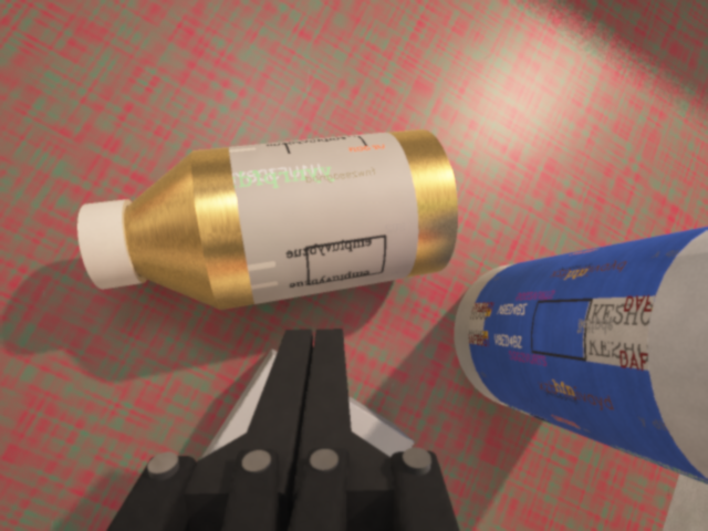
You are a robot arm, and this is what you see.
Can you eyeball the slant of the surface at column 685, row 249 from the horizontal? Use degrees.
89
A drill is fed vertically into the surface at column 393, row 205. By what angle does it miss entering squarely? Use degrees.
9
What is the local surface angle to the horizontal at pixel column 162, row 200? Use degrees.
39
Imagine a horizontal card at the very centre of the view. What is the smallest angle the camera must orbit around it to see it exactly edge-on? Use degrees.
77
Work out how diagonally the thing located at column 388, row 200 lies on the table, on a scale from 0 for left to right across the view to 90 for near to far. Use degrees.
10
